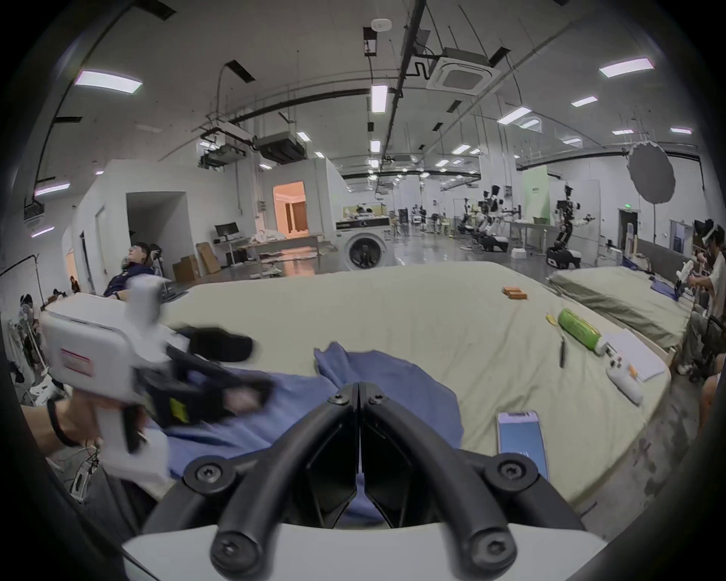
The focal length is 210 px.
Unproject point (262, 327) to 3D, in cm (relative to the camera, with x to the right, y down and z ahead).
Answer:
(-31.0, 11.3, 61.1)

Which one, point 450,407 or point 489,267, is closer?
point 450,407

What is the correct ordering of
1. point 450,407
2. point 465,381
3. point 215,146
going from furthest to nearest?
point 215,146 → point 465,381 → point 450,407

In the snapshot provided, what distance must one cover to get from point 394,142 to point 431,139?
1678mm

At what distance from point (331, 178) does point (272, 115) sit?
3495 mm

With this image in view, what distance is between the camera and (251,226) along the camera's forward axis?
6247 mm

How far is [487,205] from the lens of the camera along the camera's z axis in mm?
4727

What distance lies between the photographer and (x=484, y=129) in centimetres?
498.9

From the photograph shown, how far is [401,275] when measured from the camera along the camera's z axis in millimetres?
1008

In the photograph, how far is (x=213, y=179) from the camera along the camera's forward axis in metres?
4.930

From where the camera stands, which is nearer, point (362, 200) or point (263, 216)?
point (263, 216)

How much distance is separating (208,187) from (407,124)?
810.2 cm

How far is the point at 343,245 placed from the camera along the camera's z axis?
2.297 m

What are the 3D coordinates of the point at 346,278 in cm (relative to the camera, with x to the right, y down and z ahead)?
(-7.8, -5.9, 103.6)

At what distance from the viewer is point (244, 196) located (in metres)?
5.948

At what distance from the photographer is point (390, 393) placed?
33.3 cm

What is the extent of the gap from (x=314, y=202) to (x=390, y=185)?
10.643 ft

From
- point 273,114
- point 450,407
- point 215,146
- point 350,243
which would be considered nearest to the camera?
point 450,407

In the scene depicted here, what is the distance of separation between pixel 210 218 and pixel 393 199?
6610mm

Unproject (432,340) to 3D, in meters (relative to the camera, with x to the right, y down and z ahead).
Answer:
(0.163, 0.117, 0.484)

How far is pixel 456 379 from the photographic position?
0.352 metres

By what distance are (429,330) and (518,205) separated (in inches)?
298.71

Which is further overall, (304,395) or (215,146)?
(215,146)
